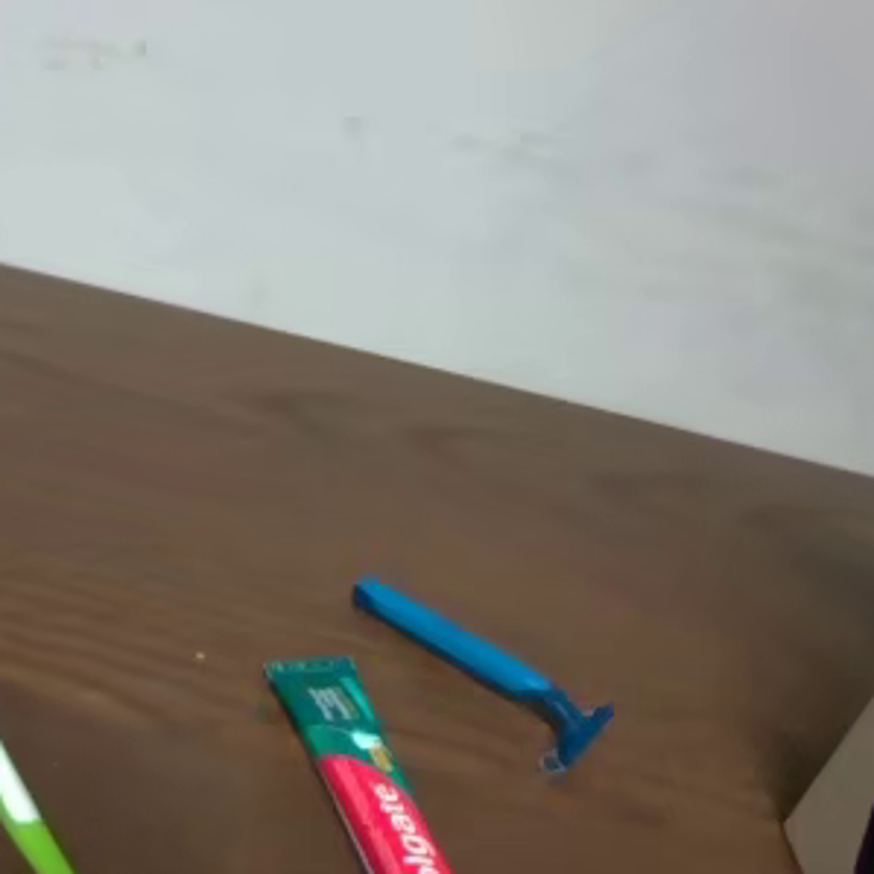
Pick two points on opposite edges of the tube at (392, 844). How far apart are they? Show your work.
Real size ≈ 2.2 cm
Edges: (361, 860), (426, 828)
Apparent size = sqrt((426 - 361)^2 + (860 - 828)^2) = 72 px
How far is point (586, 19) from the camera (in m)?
0.507
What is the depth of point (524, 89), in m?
0.527
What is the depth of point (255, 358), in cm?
57.0
